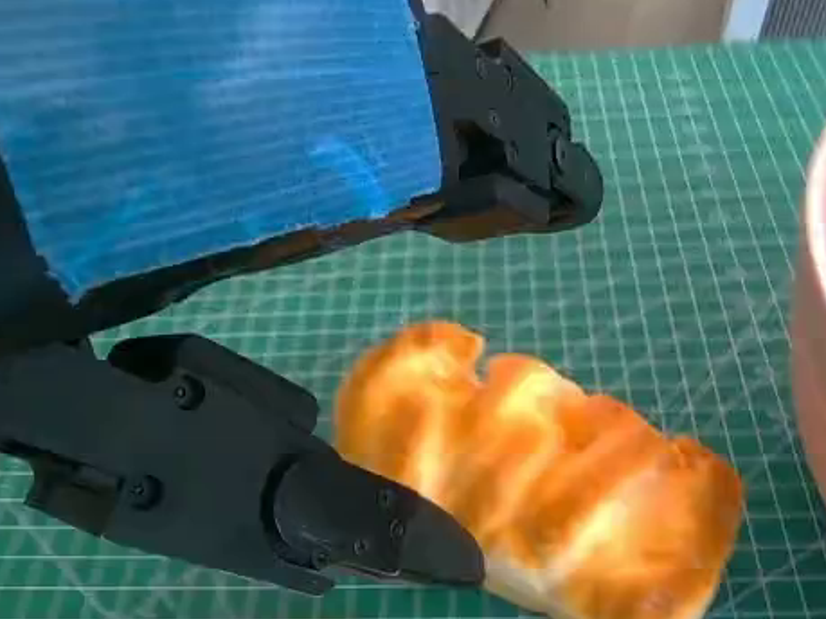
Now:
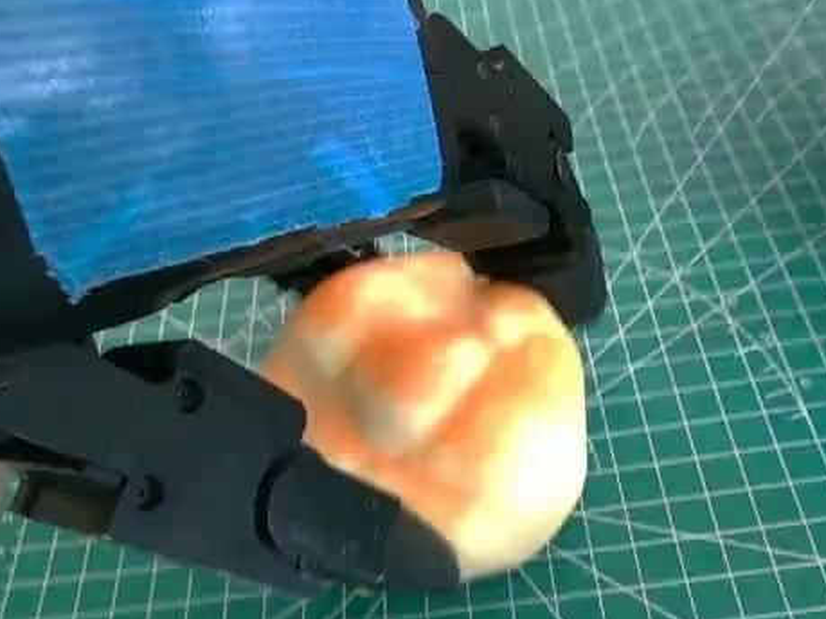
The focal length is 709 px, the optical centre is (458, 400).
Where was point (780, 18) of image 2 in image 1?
[745, 302]
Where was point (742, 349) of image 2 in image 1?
out of view
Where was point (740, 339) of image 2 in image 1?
out of view
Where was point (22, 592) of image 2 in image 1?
out of view
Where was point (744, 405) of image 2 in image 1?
out of view
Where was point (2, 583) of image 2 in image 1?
out of view
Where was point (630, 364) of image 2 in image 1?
out of view
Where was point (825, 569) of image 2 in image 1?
out of view
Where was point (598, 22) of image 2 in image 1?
[565, 273]
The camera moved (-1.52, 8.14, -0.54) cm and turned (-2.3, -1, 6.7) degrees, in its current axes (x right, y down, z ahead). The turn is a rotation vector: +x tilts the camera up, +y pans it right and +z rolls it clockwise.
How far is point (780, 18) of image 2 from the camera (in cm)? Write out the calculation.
Same point in image 1: (745, 302)
Lens distortion: small
With the camera's turn undone = (745, 302) rotated by (2.3, 1, -6.7) degrees = (746, 238)
Parallax in y = 238 − 18 = 220 px
Pixels from centre = 238 − 400 = -162 px
Depth = (focal length × move down − pixels from centre × move ahead) / parallax = (709 × 8.14 − (-162) × (-0.54)) / 220 = (5771.26 − 87.48) / 220 = 5683.78 / 220 = 25.8 cm
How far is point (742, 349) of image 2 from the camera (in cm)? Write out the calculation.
Same point in image 1: out of view, so can't triangulate
Depth by eye ≈ 18.1 cm
